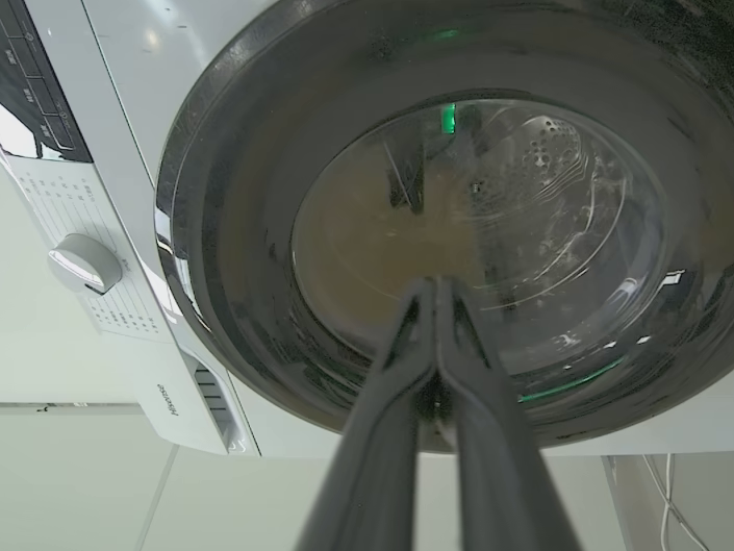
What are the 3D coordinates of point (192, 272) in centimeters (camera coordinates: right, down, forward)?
(-13.1, -0.3, 40.3)

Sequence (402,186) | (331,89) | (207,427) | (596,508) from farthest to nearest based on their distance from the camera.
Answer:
(596,508)
(207,427)
(402,186)
(331,89)

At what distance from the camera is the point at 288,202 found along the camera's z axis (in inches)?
14.69

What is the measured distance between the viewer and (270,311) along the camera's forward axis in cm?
44.0

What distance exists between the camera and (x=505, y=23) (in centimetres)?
26.7

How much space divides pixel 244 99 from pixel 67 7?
0.469 feet

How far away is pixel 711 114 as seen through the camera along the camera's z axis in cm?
28.5

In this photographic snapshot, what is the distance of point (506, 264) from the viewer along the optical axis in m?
0.470

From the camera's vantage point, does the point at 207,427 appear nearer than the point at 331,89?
No

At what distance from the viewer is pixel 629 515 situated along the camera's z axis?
130.2 cm

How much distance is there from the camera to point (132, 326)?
1.735ft

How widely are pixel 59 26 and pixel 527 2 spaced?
301mm

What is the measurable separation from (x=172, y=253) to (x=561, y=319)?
0.351m

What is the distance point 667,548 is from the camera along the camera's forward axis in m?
1.077

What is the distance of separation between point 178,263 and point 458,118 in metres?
0.232

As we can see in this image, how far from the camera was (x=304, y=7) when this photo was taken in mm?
282

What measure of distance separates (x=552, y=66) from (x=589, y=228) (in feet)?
0.620

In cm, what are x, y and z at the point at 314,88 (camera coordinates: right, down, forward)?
(-3.1, -11.0, 30.6)

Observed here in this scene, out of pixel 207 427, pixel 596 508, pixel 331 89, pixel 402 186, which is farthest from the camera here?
pixel 596 508

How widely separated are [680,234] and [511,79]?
0.617ft

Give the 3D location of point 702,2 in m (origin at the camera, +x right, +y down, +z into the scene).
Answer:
(0.180, -0.148, 0.252)

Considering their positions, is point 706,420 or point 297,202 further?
point 706,420
